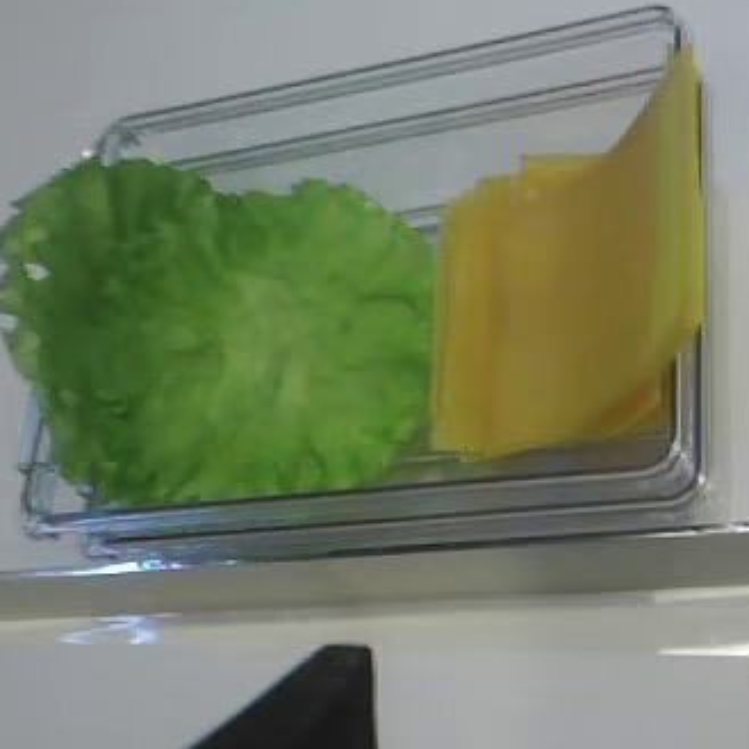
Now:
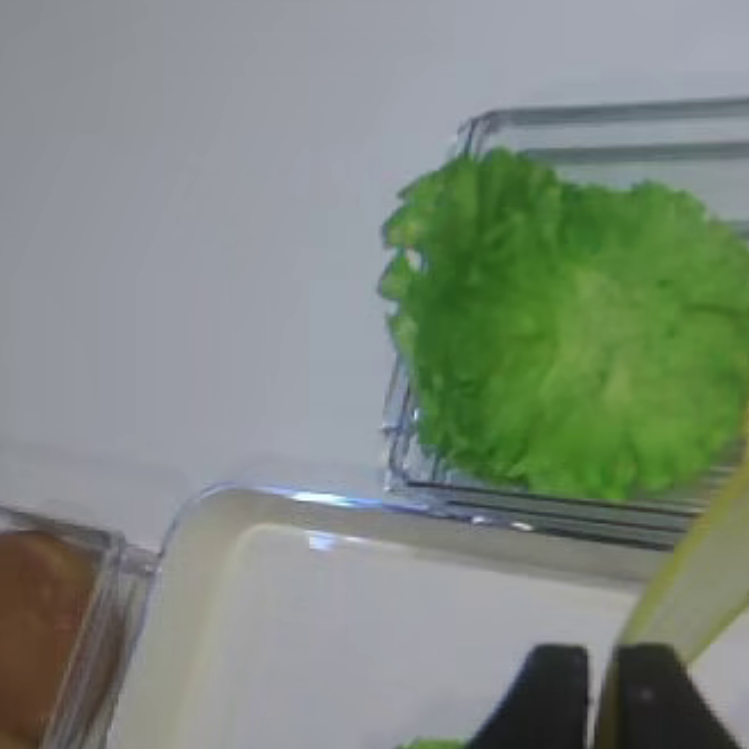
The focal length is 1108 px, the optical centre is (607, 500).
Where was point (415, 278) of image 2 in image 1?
[37, 290]
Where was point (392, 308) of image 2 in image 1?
[10, 323]
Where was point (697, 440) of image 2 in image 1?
[382, 432]
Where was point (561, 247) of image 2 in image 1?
[221, 256]
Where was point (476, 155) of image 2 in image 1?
[108, 165]
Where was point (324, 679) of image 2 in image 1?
out of view
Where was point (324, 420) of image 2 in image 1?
out of view
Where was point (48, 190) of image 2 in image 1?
out of view
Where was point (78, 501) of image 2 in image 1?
out of view
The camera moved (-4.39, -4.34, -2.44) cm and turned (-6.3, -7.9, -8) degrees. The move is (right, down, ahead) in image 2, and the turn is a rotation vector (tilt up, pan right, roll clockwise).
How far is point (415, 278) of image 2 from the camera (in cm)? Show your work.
In image 1: (37, 290)
Lens distortion: small
Corrected for the turn = (37, 290) rotated by (6.3, 7.9, 8) degrees = (246, 111)
Shift in x = 246 - 415 = -169 px
Pixels from centre = 246 - 607 = -361 px
Depth = (focal length · move right - pixels from centre · move ahead) / shift = (1108 · (-4.39) - (-361) · (-2.44)) / (-169) = (-4864.12 - 880.84) / (-169) = -5744.96 / (-169) = 34.0 cm
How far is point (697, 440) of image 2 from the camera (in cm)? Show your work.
In image 1: (382, 432)
Lens distortion: small
Corrected for the turn = (382, 432) rotated by (6.3, 7.9, 8) degrees = (555, 291)
Shift in y = 291 - 440 = -149 px
Pixels from centre = 291 - 500 = -209 px
Depth = (focal length · move down - pixels from centre · move ahead) / shift = (1108 · (-4.34) - (-209) · (-2.44)) / (-149) = (-4808.72 - 509.96) / (-149) = -5318.68 / (-149) = 35.7 cm
